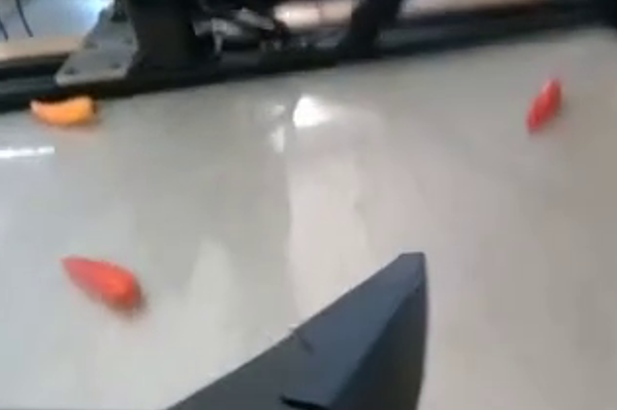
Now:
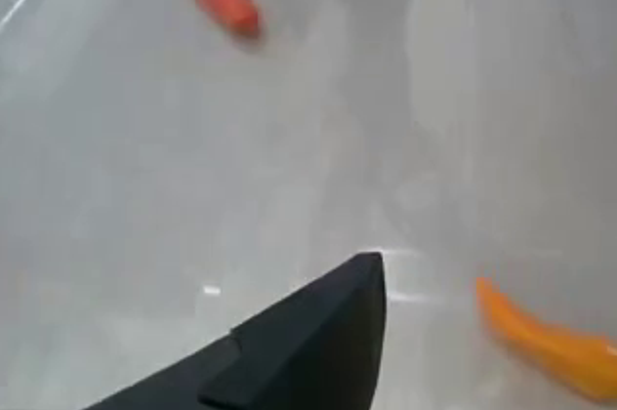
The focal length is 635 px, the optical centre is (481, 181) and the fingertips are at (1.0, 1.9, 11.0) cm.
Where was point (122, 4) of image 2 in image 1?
out of view
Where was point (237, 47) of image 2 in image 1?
[119, 319]
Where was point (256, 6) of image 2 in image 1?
[136, 277]
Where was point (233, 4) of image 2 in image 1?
[112, 281]
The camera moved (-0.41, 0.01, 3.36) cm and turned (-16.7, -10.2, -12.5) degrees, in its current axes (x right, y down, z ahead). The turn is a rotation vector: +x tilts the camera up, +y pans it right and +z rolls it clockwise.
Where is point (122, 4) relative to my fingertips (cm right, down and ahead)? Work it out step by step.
Match in image 1: out of view, so can't triangulate
Depth by eye ≈ 28.8 cm
Right of the camera ≈ -16.5 cm
Down from the camera ≈ -8.1 cm
Offset = (right, down, depth) - fingertips = (-16.5, -8.1, 28.8) - (1.0, 1.9, 11.0) = (-17.5, -10.0, 17.8) cm
Between the fingers? no
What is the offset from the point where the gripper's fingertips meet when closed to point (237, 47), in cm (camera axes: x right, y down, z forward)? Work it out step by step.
Match in image 1: (119, 319)
Lens distortion: small, but the shift is too small to rely on once the turn is undone
Depth by eye ≈ 27.2 cm
Right of the camera ≈ -10.6 cm
Down from the camera ≈ -5.8 cm
Offset = (right, down, depth) - fingertips = (-10.6, -5.8, 27.2) - (1.0, 1.9, 11.0) = (-11.6, -7.7, 16.2) cm
Between the fingers? no
